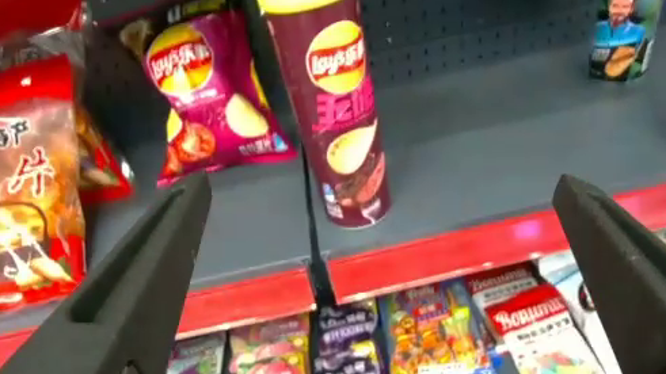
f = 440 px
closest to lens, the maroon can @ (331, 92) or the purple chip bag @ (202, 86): maroon can
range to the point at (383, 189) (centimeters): 38.7
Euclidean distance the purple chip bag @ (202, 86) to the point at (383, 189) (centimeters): 23.4
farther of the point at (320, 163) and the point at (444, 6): point at (444, 6)
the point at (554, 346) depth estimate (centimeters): 65.0
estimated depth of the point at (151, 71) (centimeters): 49.1
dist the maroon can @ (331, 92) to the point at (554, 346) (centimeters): 57.5
